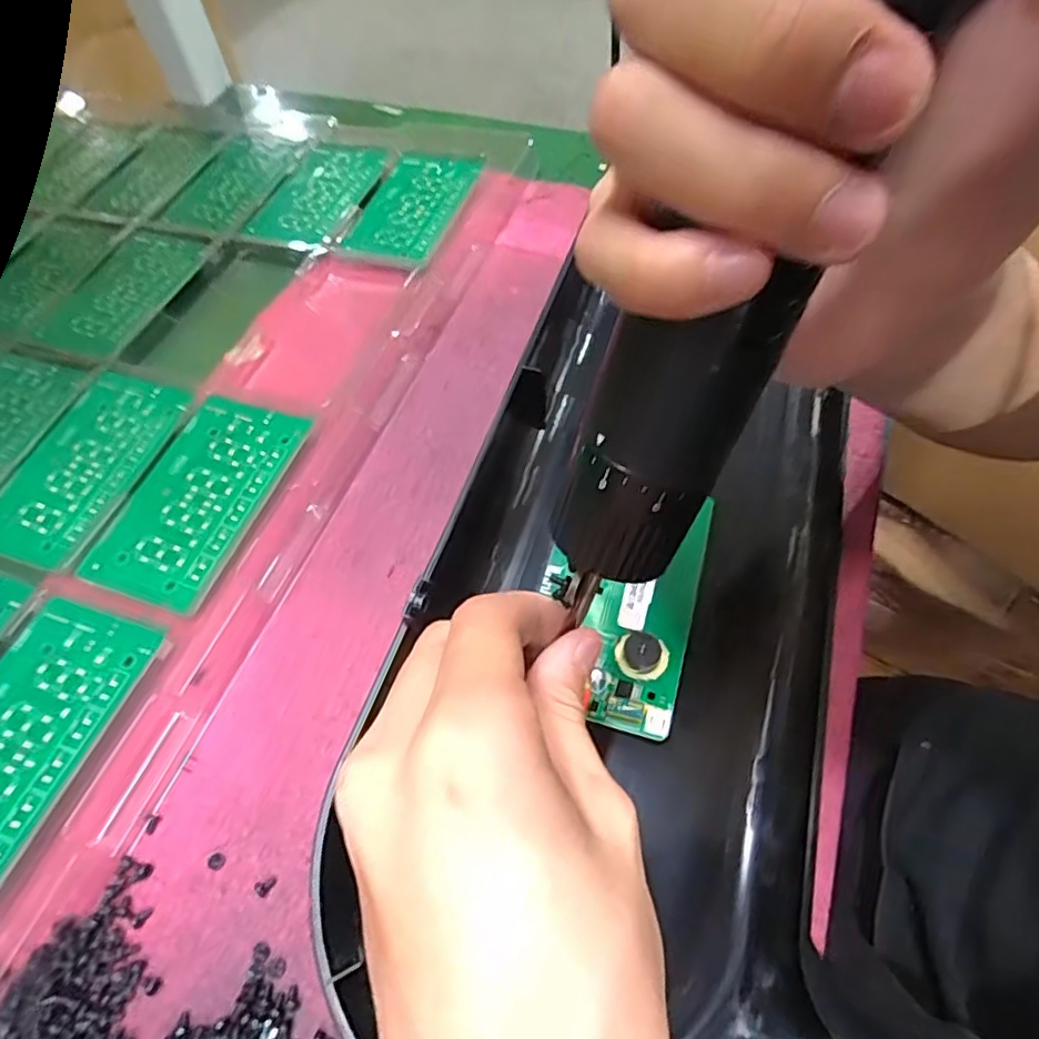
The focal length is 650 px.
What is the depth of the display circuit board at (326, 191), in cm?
42.6
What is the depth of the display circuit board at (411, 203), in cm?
40.8
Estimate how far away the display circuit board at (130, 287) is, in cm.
38.6
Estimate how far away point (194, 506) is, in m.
0.293
